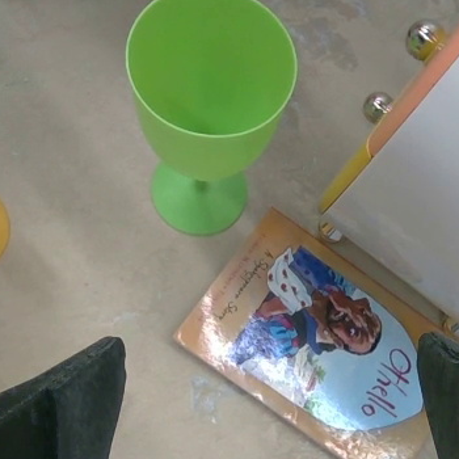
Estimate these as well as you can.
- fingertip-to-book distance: 24.2 centimeters.
